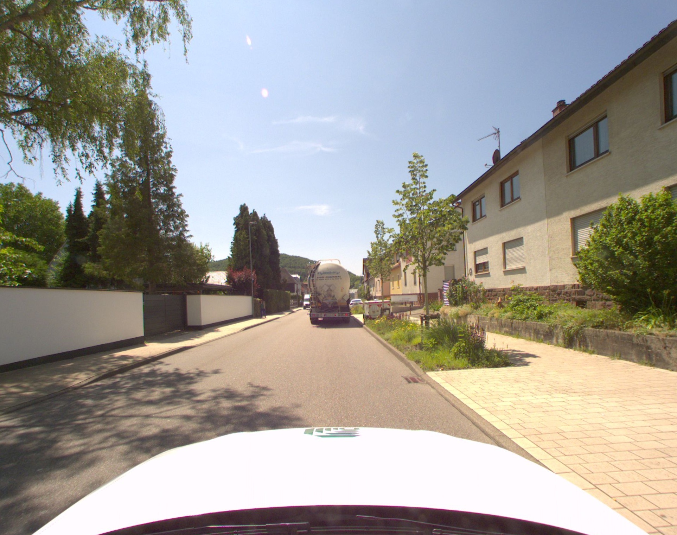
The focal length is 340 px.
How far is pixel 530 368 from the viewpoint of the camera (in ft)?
21.4

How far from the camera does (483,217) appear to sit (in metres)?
18.9

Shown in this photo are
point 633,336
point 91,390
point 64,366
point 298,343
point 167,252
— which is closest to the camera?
point 91,390

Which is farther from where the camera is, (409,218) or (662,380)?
(409,218)

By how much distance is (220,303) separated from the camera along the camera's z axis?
68.1 feet

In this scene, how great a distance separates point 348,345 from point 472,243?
493 inches

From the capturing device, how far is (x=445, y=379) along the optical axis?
6.07 metres

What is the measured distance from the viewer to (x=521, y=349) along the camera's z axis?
332 inches

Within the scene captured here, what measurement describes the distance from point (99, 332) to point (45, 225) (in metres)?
42.6

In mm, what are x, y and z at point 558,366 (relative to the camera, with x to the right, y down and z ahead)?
(4149, 1875, 6477)

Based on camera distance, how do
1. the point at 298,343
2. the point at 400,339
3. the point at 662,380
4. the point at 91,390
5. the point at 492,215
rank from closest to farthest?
1. the point at 662,380
2. the point at 91,390
3. the point at 400,339
4. the point at 298,343
5. the point at 492,215

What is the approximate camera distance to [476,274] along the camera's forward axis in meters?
20.0

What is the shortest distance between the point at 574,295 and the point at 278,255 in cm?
4013

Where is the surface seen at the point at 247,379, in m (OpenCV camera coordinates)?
(-1.85, 2.23, 6.62)

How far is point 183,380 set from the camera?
6.53 metres

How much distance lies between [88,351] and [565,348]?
41.0 feet

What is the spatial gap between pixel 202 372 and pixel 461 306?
521 inches

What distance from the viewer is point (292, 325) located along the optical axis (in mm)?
20586

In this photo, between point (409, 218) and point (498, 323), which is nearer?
point (409, 218)

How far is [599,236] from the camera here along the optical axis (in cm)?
833

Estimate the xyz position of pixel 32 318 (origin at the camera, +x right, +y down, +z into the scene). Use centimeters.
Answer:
(-703, 115, 750)

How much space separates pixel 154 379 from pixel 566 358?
8.58m

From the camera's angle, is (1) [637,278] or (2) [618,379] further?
(1) [637,278]
